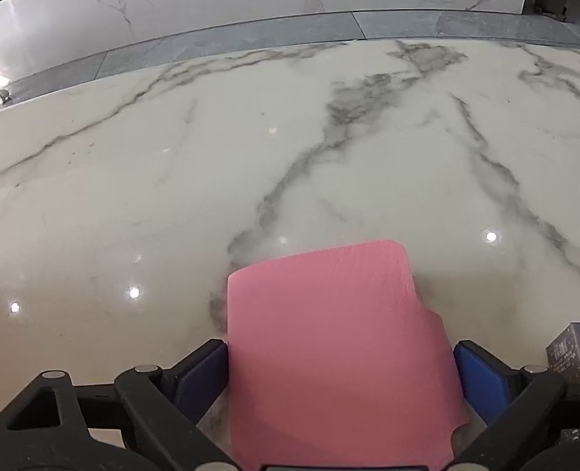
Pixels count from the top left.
Prompt: Is point (2, 86) farther from the camera than point (298, 206)? True or false?
Response: True.

Prompt: Is point (249, 399) farther from the camera than point (114, 422)? True or false?
Response: True.

Prompt: Is point (284, 154) farther from the camera than point (327, 13)? True or false?
Response: False.

Prompt: Tell me how far into the scene point (563, 362) sits, measured from the camera.
Response: Roughly 131mm from the viewpoint.

Prompt: how far away is point (249, 399) from point (284, 154)
Response: I'd say 138mm.

